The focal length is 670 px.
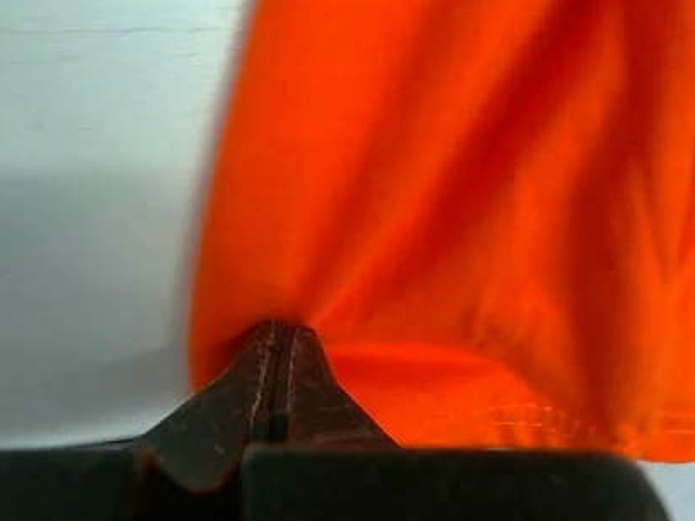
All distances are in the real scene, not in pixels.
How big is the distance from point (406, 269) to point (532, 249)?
3.1cm

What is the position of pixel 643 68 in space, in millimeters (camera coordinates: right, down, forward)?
(63, -41, 145)

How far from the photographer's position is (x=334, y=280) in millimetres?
150

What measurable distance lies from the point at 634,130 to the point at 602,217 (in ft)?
0.068

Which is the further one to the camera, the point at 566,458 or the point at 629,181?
the point at 629,181

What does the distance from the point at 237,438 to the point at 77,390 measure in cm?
8.1

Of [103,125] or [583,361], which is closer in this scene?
[103,125]

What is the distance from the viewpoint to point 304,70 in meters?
0.128

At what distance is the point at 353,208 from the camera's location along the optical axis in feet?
0.471

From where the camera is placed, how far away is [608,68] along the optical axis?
145 mm

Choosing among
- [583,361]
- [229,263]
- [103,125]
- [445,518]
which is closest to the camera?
[445,518]

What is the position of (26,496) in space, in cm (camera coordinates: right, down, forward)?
(-1.6, 1.2, 3.2)

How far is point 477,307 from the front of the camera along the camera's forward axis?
0.526ft

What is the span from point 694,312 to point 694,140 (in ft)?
0.193

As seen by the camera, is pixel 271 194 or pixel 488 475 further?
pixel 271 194

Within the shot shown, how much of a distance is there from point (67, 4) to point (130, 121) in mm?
23

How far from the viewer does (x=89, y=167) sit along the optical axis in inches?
4.91

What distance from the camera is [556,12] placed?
13.9 cm

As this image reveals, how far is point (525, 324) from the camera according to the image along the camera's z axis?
0.551ft

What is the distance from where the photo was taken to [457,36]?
13.2cm

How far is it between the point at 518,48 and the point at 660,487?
0.182 meters

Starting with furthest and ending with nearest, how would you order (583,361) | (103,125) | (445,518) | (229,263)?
(583,361) → (229,263) → (103,125) → (445,518)

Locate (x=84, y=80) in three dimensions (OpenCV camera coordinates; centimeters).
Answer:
(-4.7, -3.2, 11.7)
